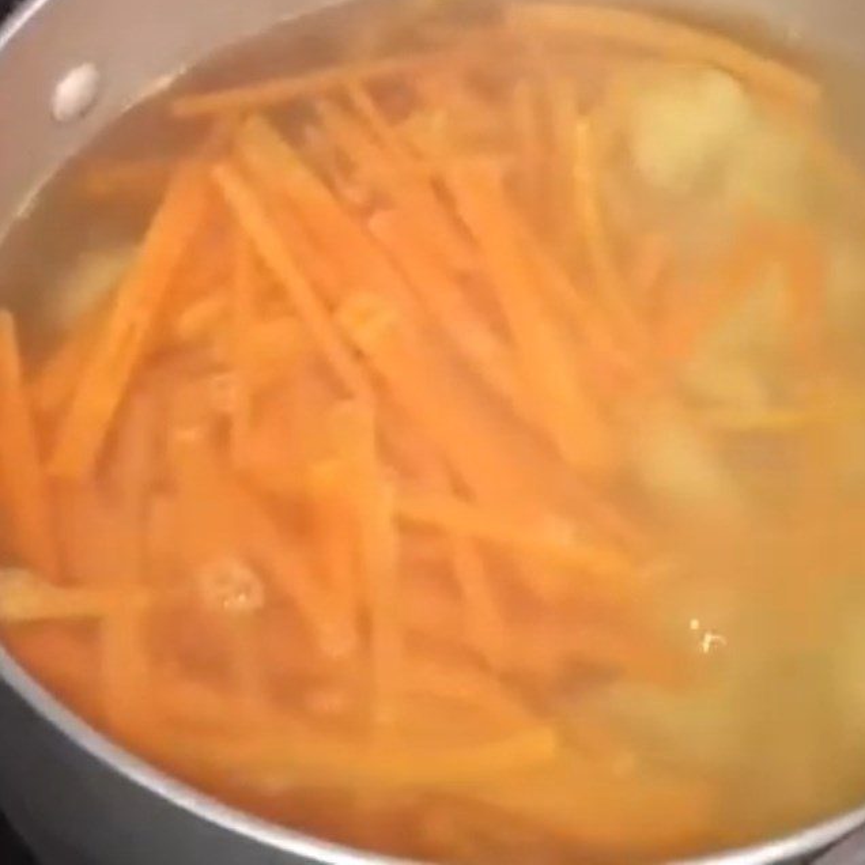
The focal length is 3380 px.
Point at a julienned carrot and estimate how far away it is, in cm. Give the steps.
Pixel: (373, 763)
Opposite edges: (180, 741), (547, 760)
Apparent size = √((547 − 180)² + (760 − 741)²) = 367 px
True size ≈ 6.7 cm
Depth = focal length × true size ÷ apparent size = 3380 × 6.7 ÷ 367 = 61.7 cm
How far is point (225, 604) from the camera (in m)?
0.642
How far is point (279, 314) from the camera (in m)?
0.687
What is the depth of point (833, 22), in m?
0.749
